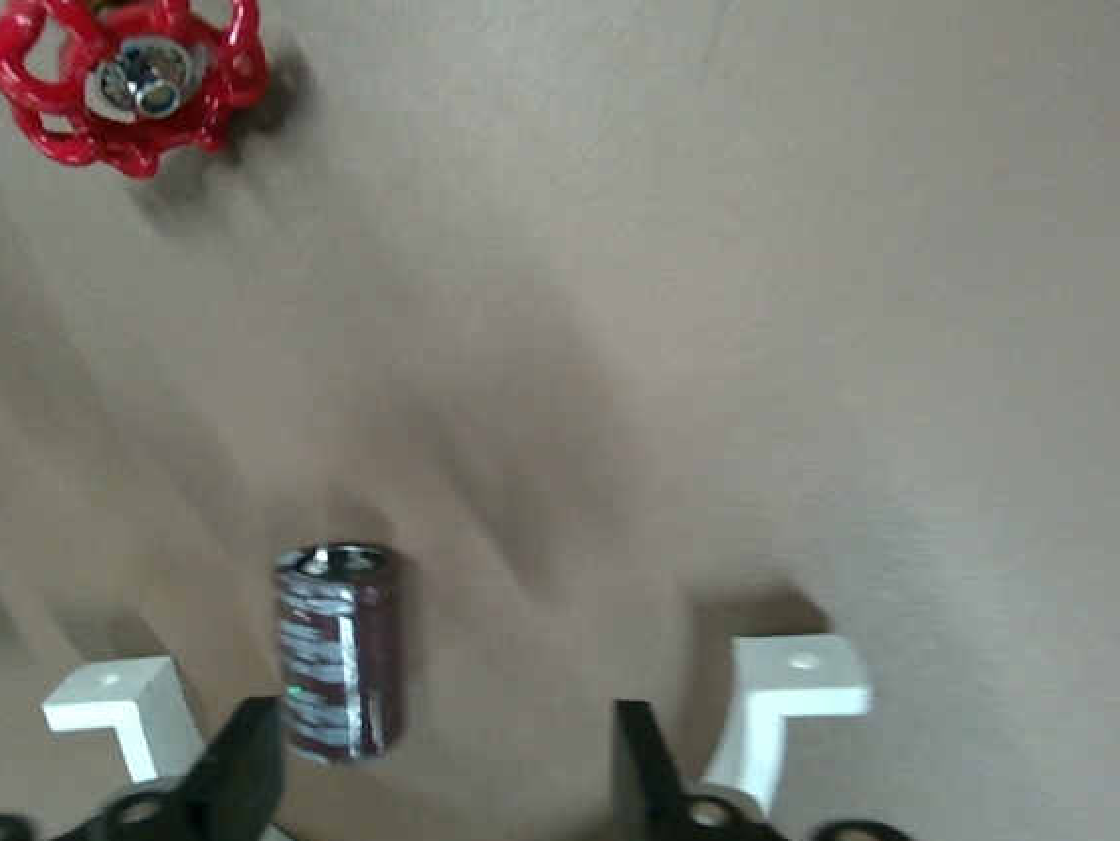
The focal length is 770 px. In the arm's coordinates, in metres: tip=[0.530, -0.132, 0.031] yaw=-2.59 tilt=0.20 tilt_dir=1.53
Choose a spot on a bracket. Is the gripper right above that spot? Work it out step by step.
Bracket: at (800, 677)
Going straight down, the gripper lands at: (470, 666)
Offset right in the picture: about 0.077 m
Offset up in the picture: about 0.013 m
Picture right, in the arm's axes = (cos(yaw), sin(yaw)) = (cos(-2.59), sin(-2.59)) = (-0.852, -0.524)
Picture up, in the arm's axes = (-sin(yaw), cos(yaw)) = (0.524, -0.852)
Move = offset right * picture right + offset up * picture up = 0.077 * (-0.852, -0.524) + 0.013 * (0.524, -0.852) = (-0.059, -0.051) m
Goal = tip + move = (0.530, -0.132) + (-0.059, -0.051) = (0.471, -0.183) m
Distance to move = sqrt((-0.059)^2 + (-0.051)^2) = 0.078 m
Lined up (within 0.02 m)? 0.078 >= 0.02, so no
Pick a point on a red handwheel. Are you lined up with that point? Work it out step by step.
Red handwheel: at (127, 68)
Going straight down, the gripper lands at: (470, 666)
Offset right in the picture: about -0.054 m
Offset up in the picture: about 0.138 m
Picture right, in the arm's axes = (cos(yaw), sin(yaw)) = (cos(-2.59), sin(-2.59)) = (-0.852, -0.524)
Picture up, in the arm's axes = (-sin(yaw), cos(yaw)) = (0.524, -0.852)
Move = offset right * picture right + offset up * picture up = -0.054 * (-0.852, -0.524) + 0.138 * (0.524, -0.852) = (0.118, -0.089) m
Goal = tip + move = (0.530, -0.132) + (0.118, -0.089) = (0.648, -0.221) m
Distance to move = sqrt(0.118^2 + (-0.089)^2) = 0.148 m
Lined up (within 0.02 m)? 0.148 >= 0.02, so no
